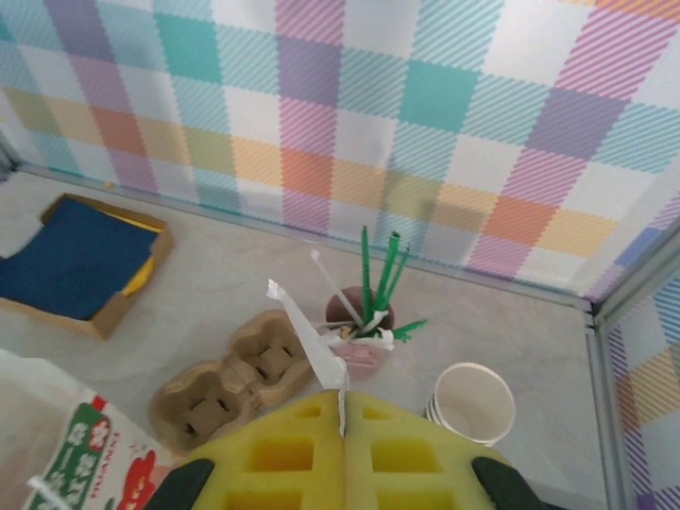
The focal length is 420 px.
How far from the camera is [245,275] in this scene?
2.336ft

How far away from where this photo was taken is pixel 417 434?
0.07 m

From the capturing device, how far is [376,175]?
668 mm

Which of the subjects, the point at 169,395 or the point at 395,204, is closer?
the point at 169,395

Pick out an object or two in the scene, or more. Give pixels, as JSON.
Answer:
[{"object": "white stick", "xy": [315, 342]}]

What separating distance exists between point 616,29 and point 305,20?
348 millimetres

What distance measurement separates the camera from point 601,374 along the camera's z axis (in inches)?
25.28

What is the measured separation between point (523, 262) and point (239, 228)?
0.51 metres

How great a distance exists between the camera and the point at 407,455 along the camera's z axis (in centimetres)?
7.1

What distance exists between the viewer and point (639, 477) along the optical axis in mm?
581

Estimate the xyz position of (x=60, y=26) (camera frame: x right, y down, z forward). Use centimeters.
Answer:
(-40.6, -34.1, 61.1)

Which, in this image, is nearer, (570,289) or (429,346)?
(429,346)

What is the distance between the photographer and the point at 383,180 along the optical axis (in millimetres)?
671

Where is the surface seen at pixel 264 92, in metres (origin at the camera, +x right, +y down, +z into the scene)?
(-0.104, -0.239, 0.607)

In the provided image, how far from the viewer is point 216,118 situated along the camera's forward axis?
2.178ft

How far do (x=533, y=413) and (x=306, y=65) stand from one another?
58.2cm

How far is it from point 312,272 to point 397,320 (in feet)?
0.55

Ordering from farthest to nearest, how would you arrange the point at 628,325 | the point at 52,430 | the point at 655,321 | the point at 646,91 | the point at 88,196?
the point at 88,196
the point at 628,325
the point at 655,321
the point at 646,91
the point at 52,430
